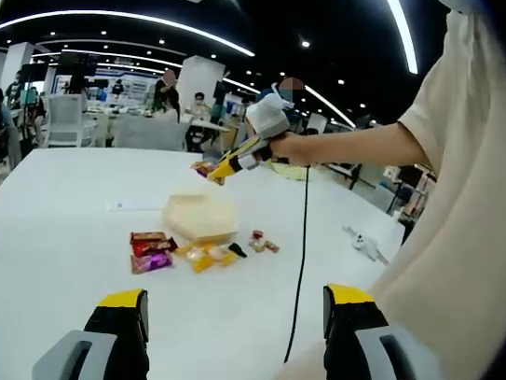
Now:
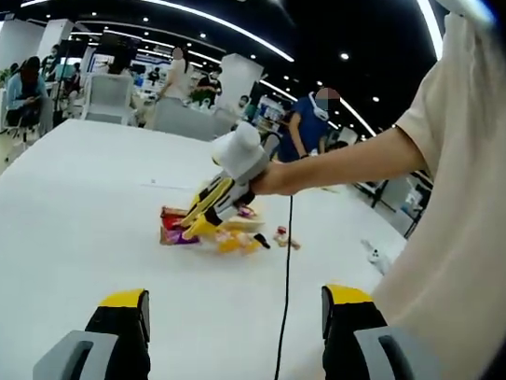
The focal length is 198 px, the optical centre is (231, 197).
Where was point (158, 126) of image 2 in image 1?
[124, 142]
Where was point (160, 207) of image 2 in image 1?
[129, 234]
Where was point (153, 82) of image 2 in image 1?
[117, 95]
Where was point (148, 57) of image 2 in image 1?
[110, 70]
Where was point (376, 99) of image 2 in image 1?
[341, 81]
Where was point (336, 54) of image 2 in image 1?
[297, 43]
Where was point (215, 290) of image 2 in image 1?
[195, 311]
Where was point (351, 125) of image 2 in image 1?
[319, 110]
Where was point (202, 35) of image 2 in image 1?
[161, 42]
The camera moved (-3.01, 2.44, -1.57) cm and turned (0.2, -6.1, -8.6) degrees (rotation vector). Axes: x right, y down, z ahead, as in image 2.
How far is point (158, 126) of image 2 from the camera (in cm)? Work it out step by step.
In image 1: (124, 142)
Lens distortion: too large to triangulate
Depth by eye ~ 107.5 cm
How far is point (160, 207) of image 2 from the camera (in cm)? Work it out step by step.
In image 1: (129, 234)
Lens distortion: too large to triangulate
Depth by eye ~ 44.5 cm
